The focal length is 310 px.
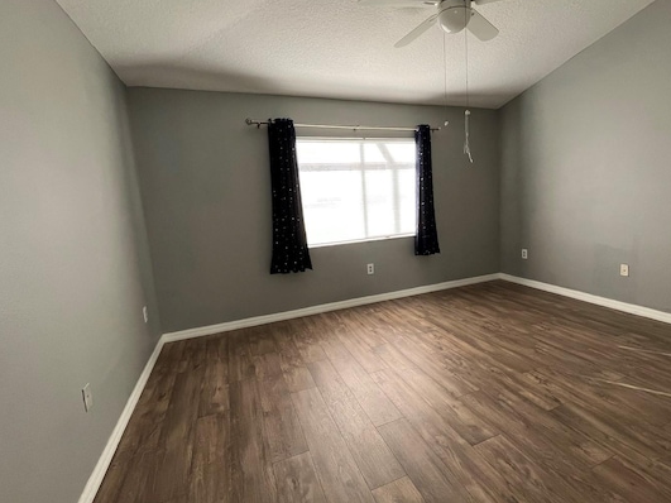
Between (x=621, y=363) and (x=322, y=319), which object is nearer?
(x=621, y=363)

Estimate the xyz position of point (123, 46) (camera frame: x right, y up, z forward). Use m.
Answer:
(-1.36, 1.34, 2.11)

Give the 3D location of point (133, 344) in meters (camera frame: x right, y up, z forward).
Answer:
(-1.31, -0.61, 2.21)

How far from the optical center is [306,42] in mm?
2251

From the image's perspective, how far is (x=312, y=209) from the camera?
3.26 m

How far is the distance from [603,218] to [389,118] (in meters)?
2.38

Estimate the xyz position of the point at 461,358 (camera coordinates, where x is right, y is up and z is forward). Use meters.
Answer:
(0.93, -0.77, 2.20)

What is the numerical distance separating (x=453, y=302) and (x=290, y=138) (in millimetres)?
2416

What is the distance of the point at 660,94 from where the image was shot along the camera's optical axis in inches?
87.8

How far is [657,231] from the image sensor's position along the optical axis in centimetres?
238

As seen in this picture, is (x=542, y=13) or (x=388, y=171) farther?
(x=388, y=171)

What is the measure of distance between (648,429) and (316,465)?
158 centimetres

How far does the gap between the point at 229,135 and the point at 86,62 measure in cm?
113

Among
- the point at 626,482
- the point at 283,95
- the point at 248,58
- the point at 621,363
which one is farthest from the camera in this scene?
the point at 283,95

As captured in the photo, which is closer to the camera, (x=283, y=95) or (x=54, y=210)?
(x=54, y=210)

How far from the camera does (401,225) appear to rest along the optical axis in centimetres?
362

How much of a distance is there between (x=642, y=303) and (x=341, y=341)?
8.83 ft

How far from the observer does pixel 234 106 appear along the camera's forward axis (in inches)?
114

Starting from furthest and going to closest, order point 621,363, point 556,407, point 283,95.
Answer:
point 283,95, point 621,363, point 556,407

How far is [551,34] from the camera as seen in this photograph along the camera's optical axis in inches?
94.8

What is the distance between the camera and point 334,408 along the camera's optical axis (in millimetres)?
1808

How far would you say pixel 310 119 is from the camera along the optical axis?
311cm

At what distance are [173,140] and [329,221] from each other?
5.16ft
